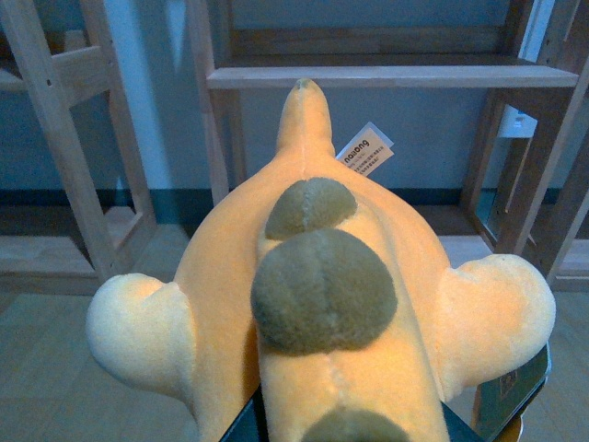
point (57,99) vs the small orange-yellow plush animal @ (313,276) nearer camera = The small orange-yellow plush animal @ (313,276)
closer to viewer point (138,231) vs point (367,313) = Point (367,313)
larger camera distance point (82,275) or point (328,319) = Point (82,275)
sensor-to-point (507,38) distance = 840 mm
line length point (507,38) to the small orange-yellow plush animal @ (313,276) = 1021 mm
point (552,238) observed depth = 815 mm
